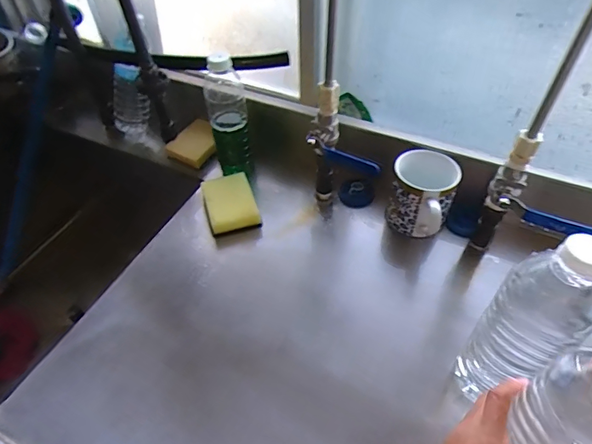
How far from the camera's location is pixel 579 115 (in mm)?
594

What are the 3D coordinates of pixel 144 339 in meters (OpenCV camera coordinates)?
(-0.187, 0.145, 0.529)

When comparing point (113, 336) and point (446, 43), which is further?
point (446, 43)

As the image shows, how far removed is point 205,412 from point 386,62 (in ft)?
1.838

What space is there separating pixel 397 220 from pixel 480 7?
304 millimetres

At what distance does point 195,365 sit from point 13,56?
715mm

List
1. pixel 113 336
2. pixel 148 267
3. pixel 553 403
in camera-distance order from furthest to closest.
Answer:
pixel 148 267 → pixel 113 336 → pixel 553 403

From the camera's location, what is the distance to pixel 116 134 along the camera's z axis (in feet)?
2.611

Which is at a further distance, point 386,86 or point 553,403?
point 386,86

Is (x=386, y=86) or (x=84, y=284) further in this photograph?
(x=84, y=284)

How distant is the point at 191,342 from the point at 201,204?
24.4cm

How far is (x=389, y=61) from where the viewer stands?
26.31 inches

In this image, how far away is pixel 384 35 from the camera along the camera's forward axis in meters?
0.647

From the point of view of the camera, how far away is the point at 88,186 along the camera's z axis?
1070mm

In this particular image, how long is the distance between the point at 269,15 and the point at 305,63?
114mm

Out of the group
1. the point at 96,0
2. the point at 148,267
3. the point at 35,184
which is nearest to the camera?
the point at 148,267

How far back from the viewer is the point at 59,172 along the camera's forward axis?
0.956 metres

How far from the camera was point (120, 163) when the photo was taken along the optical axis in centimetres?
111.8

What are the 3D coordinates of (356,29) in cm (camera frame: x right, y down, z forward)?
(9.4, -30.0, 66.5)

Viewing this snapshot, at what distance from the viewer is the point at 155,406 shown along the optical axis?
1.585 feet

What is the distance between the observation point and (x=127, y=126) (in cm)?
78.8

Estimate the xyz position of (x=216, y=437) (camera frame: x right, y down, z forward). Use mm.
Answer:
(-88, 237, 470)

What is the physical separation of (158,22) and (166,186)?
0.566 meters
